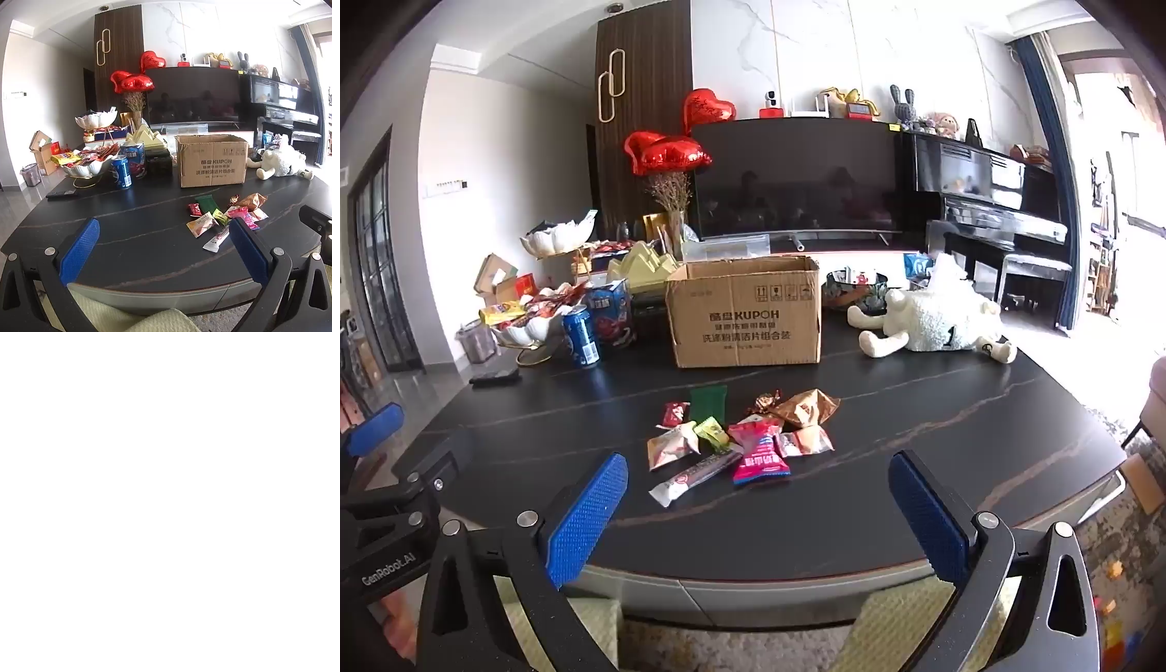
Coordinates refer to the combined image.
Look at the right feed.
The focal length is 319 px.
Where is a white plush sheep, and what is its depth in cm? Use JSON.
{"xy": [933, 320], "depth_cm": 49.1}
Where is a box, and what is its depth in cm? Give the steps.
Location: (748, 313)
Endpoints: (667, 314), (821, 309)
Size in pixels = √((821 − 667)² + (314 − 309)²) = 154 px
True size ≈ 23.1 cm
Depth = focal length × true size ÷ size in pixels = 319 × 23.1 ÷ 154 = 47.9 cm
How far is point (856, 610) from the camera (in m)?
0.233
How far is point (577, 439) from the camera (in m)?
0.378
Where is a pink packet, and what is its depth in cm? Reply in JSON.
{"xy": [759, 456], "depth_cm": 31.8}
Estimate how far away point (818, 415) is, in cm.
37.4
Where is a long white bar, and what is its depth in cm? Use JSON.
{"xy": [691, 476], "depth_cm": 30.6}
